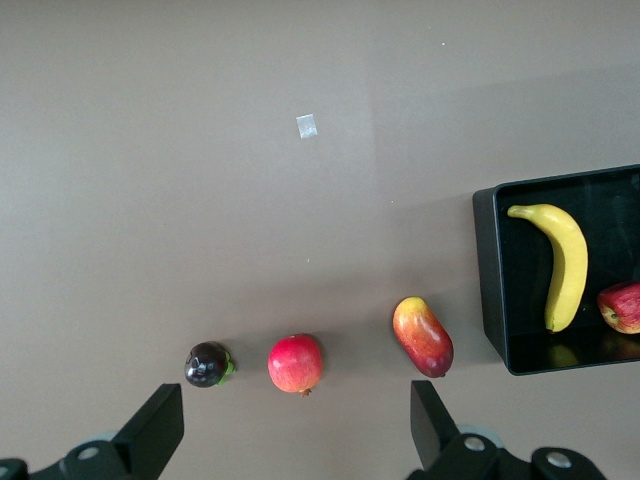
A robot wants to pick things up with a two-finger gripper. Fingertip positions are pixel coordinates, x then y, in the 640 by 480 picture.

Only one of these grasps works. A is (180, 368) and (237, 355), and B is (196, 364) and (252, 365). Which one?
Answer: A

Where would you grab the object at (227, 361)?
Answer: [[186, 346], [231, 378]]

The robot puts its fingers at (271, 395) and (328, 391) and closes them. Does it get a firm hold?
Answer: No

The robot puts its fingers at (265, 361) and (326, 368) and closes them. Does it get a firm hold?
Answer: Yes

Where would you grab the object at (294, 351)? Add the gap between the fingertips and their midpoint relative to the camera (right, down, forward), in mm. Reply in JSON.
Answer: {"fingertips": [[265, 355], [326, 369]], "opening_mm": 90, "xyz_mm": [-39, 170, 557]}

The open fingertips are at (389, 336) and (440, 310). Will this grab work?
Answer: Yes

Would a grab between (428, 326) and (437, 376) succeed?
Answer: No

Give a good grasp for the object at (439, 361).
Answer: [[398, 350], [447, 321]]

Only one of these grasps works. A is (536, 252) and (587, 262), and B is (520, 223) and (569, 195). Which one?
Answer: A

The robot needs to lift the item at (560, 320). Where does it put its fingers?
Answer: [[537, 260], [590, 257]]

